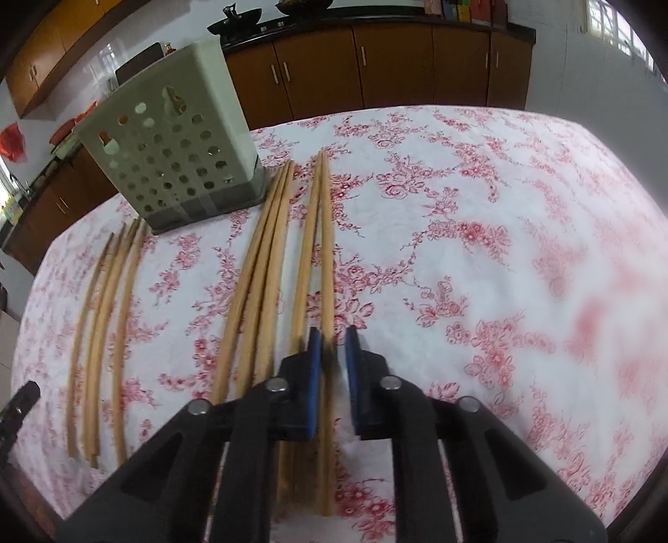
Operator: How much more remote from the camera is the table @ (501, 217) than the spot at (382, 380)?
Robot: Roughly 0.082 m.
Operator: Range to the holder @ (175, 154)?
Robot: Around 0.153 m.
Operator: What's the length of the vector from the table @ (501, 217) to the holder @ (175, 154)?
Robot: About 0.252 m, straight-line.
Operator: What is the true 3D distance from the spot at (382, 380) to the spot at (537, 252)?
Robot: It's about 0.149 m.
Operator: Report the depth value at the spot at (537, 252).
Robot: The depth is 0.139 m.
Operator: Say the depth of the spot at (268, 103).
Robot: That's 1.080 m.
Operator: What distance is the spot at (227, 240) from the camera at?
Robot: I'd say 0.187 m.
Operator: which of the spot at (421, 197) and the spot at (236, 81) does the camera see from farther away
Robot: The spot at (236, 81) sits farther back.
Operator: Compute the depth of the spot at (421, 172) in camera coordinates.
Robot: Maybe 0.201 m.
